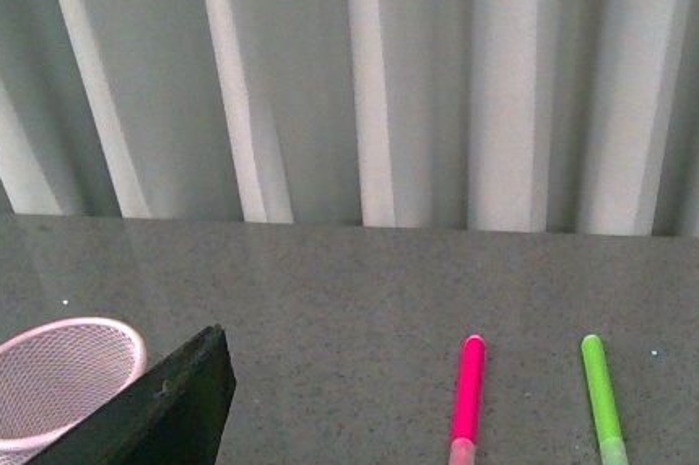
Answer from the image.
Input: Q: in the gripper's own frame, how should the end effector translate to align with the cup? Tell me briefly.
Output: Move 0.226 m to the left and 0.202 m down.
Input: Fingertips to the pink pen: how far? Tell me briefly.
Output: About 0.342 m from the pink pen.
Input: How far past the fingertips, in the pointing direction, is the cup? Tell me briefly.
Output: It's 0.181 m.
